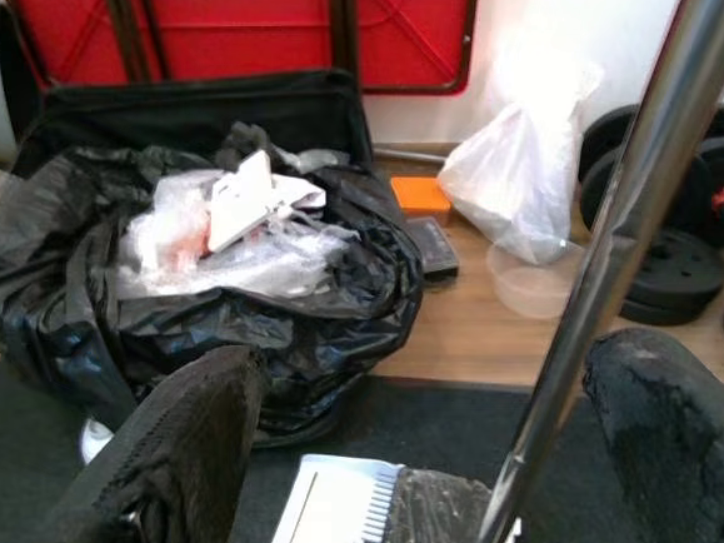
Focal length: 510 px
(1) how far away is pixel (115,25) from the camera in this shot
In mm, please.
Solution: 898 mm.
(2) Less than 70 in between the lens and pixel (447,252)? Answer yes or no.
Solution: Yes.
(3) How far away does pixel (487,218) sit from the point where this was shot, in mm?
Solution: 928 mm.
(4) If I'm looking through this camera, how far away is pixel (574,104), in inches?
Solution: 34.0 in.
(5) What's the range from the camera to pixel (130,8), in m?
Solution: 0.891 m.
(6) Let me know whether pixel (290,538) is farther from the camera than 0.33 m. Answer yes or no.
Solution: Yes.
